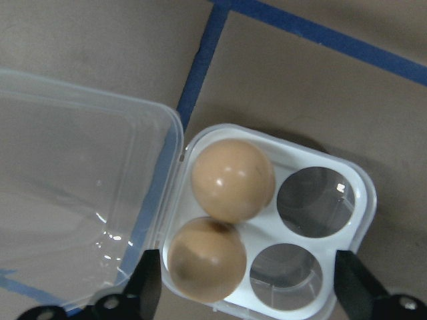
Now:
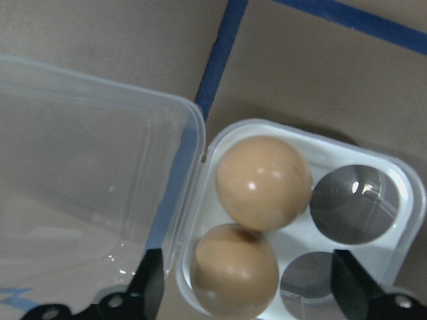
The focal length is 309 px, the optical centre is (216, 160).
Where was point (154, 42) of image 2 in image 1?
[142, 50]
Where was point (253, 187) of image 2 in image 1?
[221, 184]
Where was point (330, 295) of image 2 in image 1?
[296, 283]
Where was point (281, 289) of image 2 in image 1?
[252, 277]
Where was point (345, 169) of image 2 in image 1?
[309, 170]
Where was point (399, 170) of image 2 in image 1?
[355, 173]
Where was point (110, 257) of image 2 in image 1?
[97, 244]
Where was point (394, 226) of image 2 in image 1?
[350, 222]
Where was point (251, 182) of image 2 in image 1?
[220, 180]
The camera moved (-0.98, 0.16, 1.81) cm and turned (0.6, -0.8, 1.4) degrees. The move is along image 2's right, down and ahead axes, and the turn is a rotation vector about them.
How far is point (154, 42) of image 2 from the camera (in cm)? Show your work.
Same point in image 1: (142, 50)
Lens distortion: small
Corrected for the turn = (142, 50) rotated by (-0.6, 0.8, -1.4) degrees = (144, 56)
Parallax in y = 56 − 42 = 14 px
Pixels from centre = 56 − 160 = -104 px
Depth = (focal length × move down − pixels from centre × move ahead) ÷ parallax = (309 × 0.16 − (-104) × 1.81) ÷ 14 = (49.44 − (-188.24)) ÷ 14 = 237.68 ÷ 14 = 17.0 cm
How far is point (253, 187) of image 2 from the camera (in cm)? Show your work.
Same point in image 1: (221, 184)
Lens distortion: small
Corrected for the turn = (221, 184) rotated by (-0.6, 0.8, -1.4) degrees = (226, 187)
Parallax in x = 226 − 253 = -27 px
Pixels from centre = 226 − 216 = 10 px
Depth = (focal length × move right − pixels from centre × move ahead) ÷ parallax = (309 × (-0.98) − 10 × 1.81) ÷ (-27) = (-302.82 − 18.1) ÷ (-27) = -320.92 ÷ (-27) = 11.9 cm
